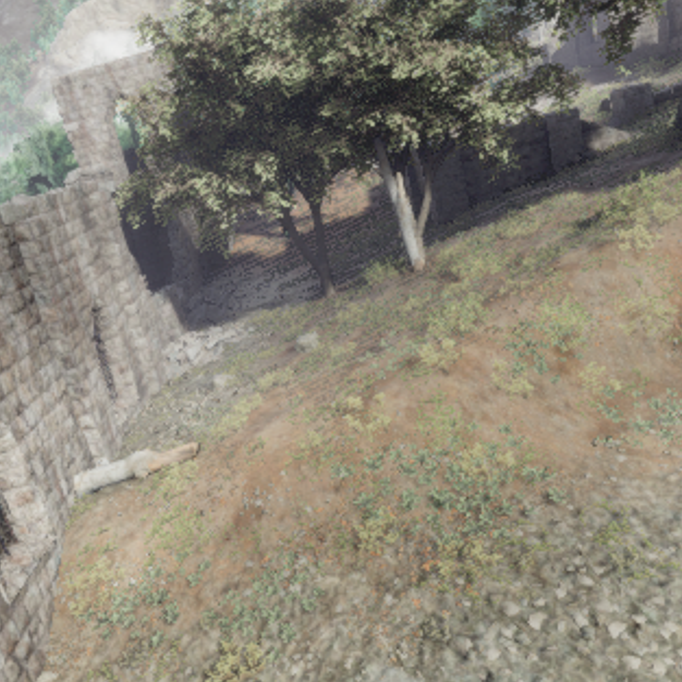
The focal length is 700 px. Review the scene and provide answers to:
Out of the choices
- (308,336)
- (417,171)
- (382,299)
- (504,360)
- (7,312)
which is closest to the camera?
(7,312)

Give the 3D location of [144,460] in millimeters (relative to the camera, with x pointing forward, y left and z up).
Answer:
(13746, 4000, -2444)

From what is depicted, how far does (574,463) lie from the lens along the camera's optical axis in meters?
12.8

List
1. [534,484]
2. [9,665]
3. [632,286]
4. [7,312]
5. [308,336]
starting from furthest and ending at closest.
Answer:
[308,336]
[632,286]
[7,312]
[534,484]
[9,665]

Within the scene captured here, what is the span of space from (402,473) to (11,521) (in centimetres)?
717

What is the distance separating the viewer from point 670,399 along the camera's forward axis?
14012 millimetres

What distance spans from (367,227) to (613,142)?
10.9 meters

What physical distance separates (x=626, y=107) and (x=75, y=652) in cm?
3205

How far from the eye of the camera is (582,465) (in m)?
12.8

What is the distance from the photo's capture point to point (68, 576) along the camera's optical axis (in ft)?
40.3

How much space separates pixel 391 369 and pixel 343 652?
620 cm

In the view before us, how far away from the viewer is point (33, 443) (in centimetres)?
1274

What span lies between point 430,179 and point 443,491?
38.5 ft

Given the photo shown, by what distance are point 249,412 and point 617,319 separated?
818 cm

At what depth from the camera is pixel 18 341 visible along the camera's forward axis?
1327 centimetres

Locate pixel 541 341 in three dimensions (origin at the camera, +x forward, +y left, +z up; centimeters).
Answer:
(1471, -406, -4)

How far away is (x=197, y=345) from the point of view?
22.9 m

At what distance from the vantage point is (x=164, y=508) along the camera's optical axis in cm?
1274

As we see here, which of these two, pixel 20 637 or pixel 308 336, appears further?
pixel 308 336

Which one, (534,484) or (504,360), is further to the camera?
(504,360)

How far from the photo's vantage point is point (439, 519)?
11.9 meters

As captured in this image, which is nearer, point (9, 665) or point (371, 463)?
point (9, 665)

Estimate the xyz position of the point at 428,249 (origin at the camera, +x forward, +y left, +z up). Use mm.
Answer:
(22501, -2672, 2842)
